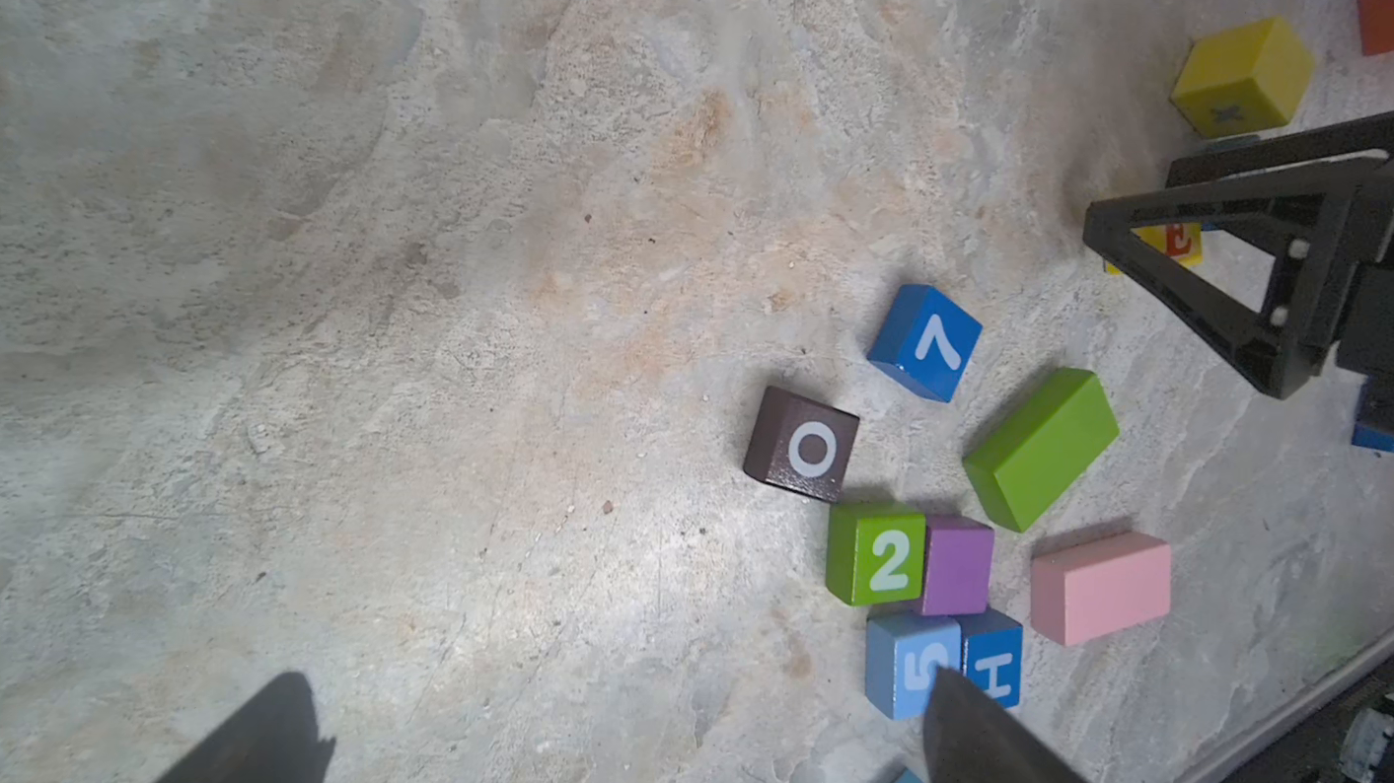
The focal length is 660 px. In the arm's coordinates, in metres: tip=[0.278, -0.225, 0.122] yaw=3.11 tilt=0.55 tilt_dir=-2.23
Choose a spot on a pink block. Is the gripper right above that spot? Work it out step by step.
Pink block: at (1102, 585)
Spot straight below the gripper: (501, 486)
Error right in the image ≈ 0.234 m
Error up in the image ≈ -0.057 m
Image right, in the arm's axes = (cos(yaw), sin(yaw)) = (cos(3.11), sin(3.11)) = (-1.000, 0.032)
Image up, in the arm's axes = (-sin(yaw), cos(yaw)) = (-0.032, -1.000)
Move = error right × image right + error up × image up = 0.234 × (-1.000, 0.032) + (-0.057) × (-0.032, -1.000) = (-0.232, 0.064) m
Target = tip + move = (0.278, -0.225) + (-0.232, 0.064) = (0.046, -0.161) m
Length of the move = √((-0.232)² + 0.064²) = 0.241 m
Lined up (within 0.02 m)? 0.241 ≥ 0.02, so no
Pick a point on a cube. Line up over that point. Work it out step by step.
Cube: at (1240, 87)
Spot straight below the gripper: (501, 486)
Error right in the image ≈ 0.283 m
Error up in the image ≈ 0.127 m
Image right, in the arm's axes = (cos(yaw), sin(yaw)) = (cos(3.11), sin(3.11)) = (-1.000, 0.032)
Image up, in the arm's axes = (-sin(yaw), cos(yaw)) = (-0.032, -1.000)
Move = error right × image right + error up × image up = 0.283 × (-1.000, 0.032) + 0.127 × (-0.032, -1.000) = (-0.287, -0.118) m
Target = tip + move = (0.278, -0.225) + (-0.287, -0.118) = (-0.009, -0.343) m
Length of the move = √((-0.287)² + (-0.118)²) = 0.310 m
Already lined up (within 0.02 m)? 0.310 ≥ 0.02, so no
